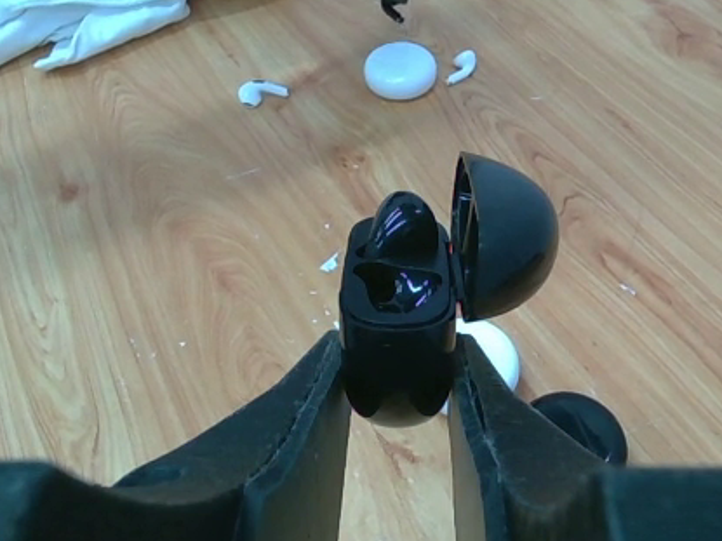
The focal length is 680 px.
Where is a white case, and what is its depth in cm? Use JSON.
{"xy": [402, 68], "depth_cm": 45.1}
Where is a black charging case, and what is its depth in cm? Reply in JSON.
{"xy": [397, 315], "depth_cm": 11.6}
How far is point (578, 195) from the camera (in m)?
0.402
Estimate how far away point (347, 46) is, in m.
0.501
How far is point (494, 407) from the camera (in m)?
0.100
